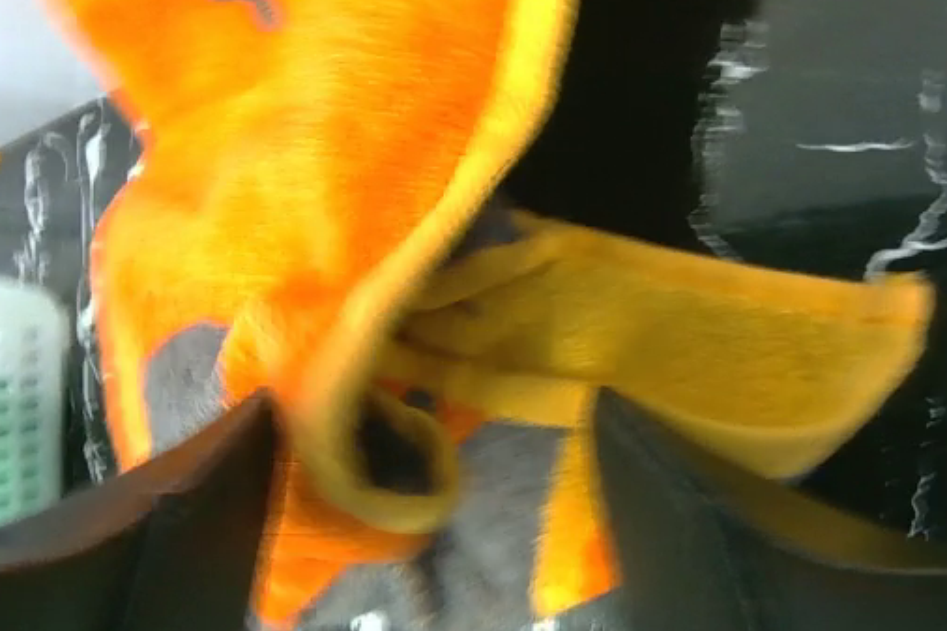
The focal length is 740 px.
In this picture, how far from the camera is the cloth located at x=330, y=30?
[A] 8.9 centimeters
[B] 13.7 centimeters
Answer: [B] 13.7 centimeters
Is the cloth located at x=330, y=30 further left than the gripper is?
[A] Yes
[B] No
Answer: [A] Yes
